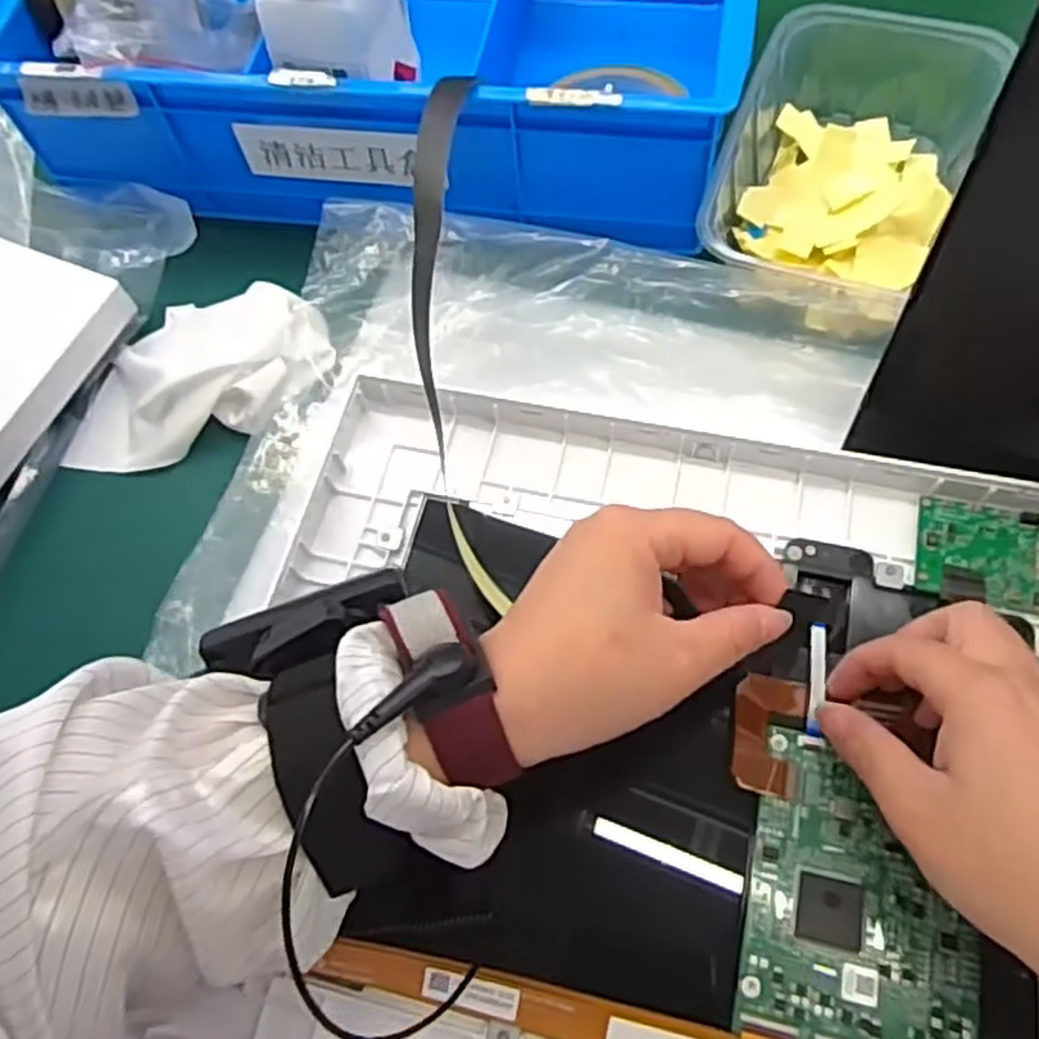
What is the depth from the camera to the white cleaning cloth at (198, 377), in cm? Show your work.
Opposite edges: (61, 462), (334, 357)
True size across the line of sight ≈ 13.5 cm
Size in the image = sqrt((334 - 61)^2 + (462 - 357)^2) = 292 px
Focal length ≈ 860 px
Distance = focal length * true size / size in the image = 860 * 13.5 / 292 = 39.8 cm
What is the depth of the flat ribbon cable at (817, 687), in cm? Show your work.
Opposite edges: (819, 624), (814, 737)
True size across the line of sight ≈ 4.0 cm
Size in the image = sqrt((819 - 814)^2 + (737 - 624)^2) = 113 px
Distance = focal length * true size / size in the image = 860 * 4.0 / 113 = 30.4 cm
